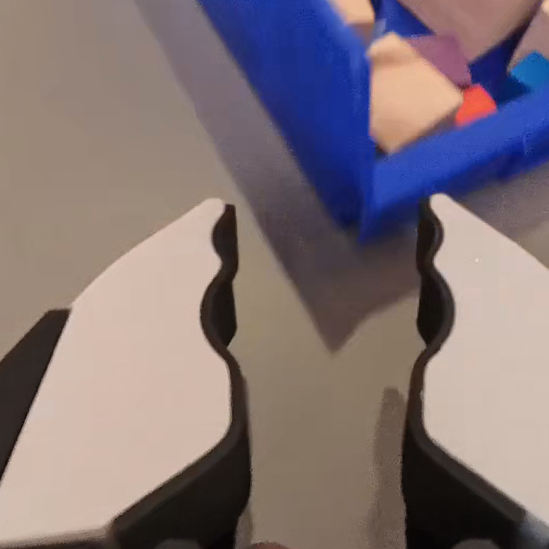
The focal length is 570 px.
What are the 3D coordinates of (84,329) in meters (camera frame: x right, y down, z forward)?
(-0.028, 0.008, 0.092)

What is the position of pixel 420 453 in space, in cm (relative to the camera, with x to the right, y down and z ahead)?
(1.9, 2.2, 7.0)

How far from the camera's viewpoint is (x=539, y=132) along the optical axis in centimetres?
18.3

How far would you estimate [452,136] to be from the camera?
0.586ft

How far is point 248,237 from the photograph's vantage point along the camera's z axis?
22.0 centimetres

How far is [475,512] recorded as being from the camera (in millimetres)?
66

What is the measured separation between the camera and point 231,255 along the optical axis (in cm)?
11.8

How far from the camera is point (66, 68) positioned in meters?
0.247

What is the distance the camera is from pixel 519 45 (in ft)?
0.780

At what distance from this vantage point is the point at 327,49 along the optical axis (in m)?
0.139

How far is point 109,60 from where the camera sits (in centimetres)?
24.9
